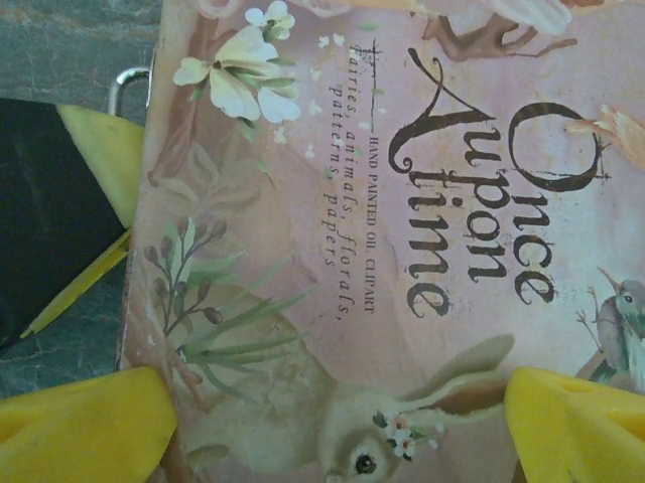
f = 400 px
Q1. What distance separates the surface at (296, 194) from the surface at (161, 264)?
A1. 3.6 centimetres

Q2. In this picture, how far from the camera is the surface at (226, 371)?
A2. 9.0 centimetres

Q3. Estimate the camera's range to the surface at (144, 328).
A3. 8.9 centimetres

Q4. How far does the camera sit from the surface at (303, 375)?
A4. 9.3 centimetres

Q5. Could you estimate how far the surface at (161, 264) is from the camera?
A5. 9.1 centimetres

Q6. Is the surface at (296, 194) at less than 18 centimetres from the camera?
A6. Yes

